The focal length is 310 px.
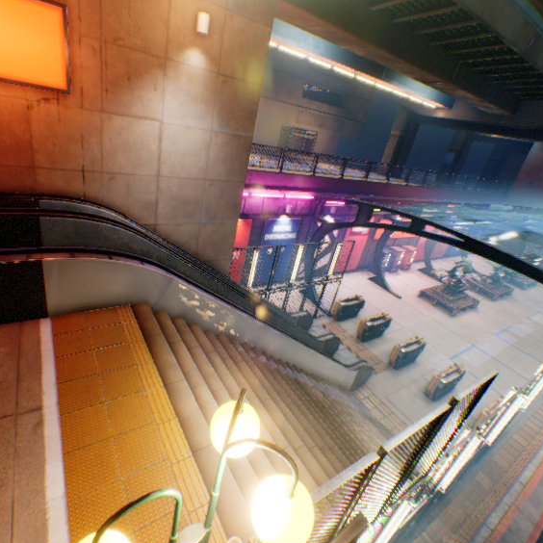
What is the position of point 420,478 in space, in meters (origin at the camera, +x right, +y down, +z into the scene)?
(2.41, 3.38, 5.26)

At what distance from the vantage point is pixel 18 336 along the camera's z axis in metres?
4.32

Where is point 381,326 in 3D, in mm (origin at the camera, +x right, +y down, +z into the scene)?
(6021, 3014, 17325)

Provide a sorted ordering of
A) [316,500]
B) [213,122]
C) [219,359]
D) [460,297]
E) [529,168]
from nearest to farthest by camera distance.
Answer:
[316,500], [219,359], [213,122], [460,297], [529,168]

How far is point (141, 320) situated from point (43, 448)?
2.28 meters

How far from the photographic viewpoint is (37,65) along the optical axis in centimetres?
622

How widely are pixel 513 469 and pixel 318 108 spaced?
40.5 meters

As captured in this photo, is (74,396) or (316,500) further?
(74,396)

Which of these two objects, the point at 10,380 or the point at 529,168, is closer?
the point at 10,380

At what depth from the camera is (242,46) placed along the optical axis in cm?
850

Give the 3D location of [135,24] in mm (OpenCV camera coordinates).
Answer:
(-3226, -5835, 6946)

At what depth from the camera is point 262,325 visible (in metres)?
7.95

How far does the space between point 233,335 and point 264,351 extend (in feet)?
4.56

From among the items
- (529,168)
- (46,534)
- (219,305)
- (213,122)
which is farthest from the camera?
(529,168)

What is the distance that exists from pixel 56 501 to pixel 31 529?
231 mm

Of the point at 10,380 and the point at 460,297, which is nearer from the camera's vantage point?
the point at 10,380

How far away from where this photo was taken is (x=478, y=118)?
92.8 feet

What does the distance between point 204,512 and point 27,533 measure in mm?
1468

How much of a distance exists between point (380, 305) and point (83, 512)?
66.7 ft

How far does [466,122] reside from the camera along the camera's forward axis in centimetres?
2994

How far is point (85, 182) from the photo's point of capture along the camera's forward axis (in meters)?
7.92

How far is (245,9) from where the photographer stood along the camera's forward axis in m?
8.09

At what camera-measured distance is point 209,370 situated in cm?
522
